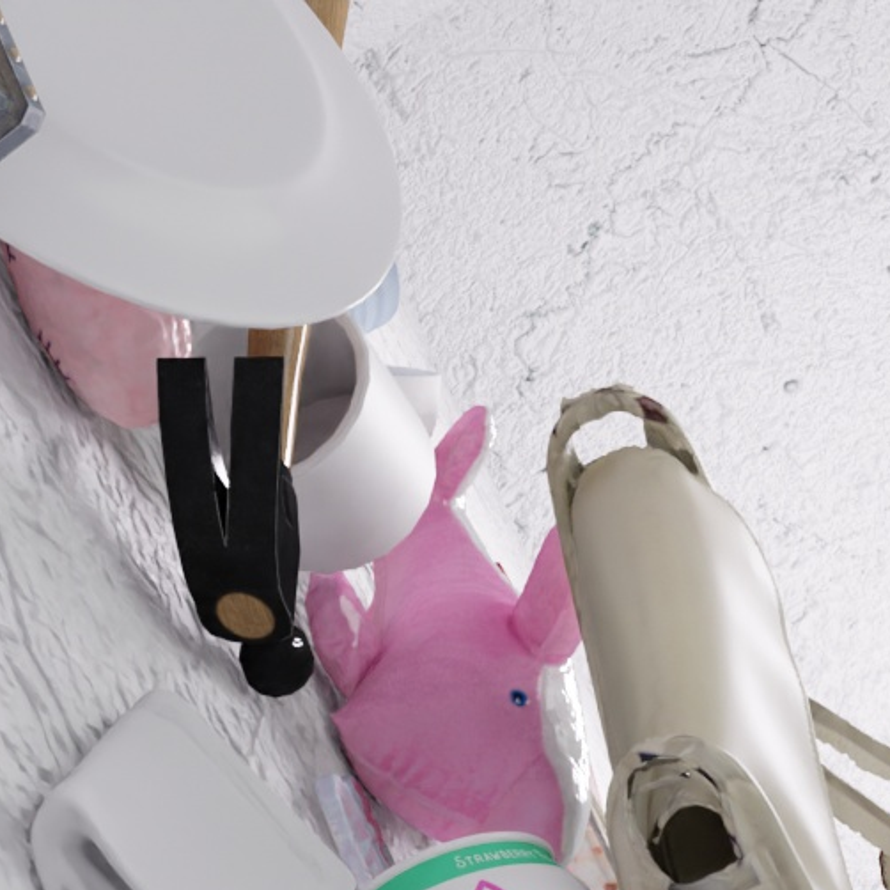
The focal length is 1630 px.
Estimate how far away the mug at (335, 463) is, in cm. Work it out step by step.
Edge pixels: (331, 318), (329, 573)
True size ≈ 11.0 cm
Size in the image = sqrt((331 - 329)^2 + (573 - 318)^2) = 255 px
Depth = focal length * true size / size in the image = 1630 * 11.0 / 255 = 70.3 cm
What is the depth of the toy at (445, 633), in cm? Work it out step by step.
Edge pixels: (454, 423), (561, 860)
True size ≈ 20.9 cm
Size in the image = sqrt((561 - 454)^2 + (860 - 423)^2) = 450 px
Depth = focal length * true size / size in the image = 1630 * 20.9 / 450 = 75.7 cm
